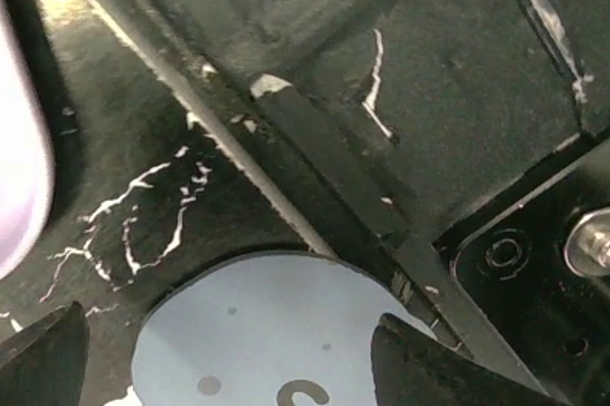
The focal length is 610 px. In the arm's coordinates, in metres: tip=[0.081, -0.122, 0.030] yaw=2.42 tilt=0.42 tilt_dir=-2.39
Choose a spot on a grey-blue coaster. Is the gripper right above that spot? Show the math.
Grey-blue coaster: at (254, 372)
Going straight down, the gripper lands at: (225, 296)
Error right in the picture: about 0.008 m
Error up in the picture: about -0.025 m
Picture right, in the arm's axes = (cos(yaw), sin(yaw)) = (cos(2.42), sin(2.42)) = (-0.751, 0.661)
Picture up, in the arm's axes = (-sin(yaw), cos(yaw)) = (-0.661, -0.751)
Move = error right * picture right + error up * picture up = 0.008 * (-0.751, 0.661) + (-0.025) * (-0.661, -0.751) = (0.011, 0.024) m
Target = tip + move = (0.081, -0.122) + (0.011, 0.024) = (0.092, -0.098) m
Length of the move = sqrt(0.011^2 + 0.024^2) = 0.026 m
Lined up (within 0.02 m)? 0.026 >= 0.02, so no
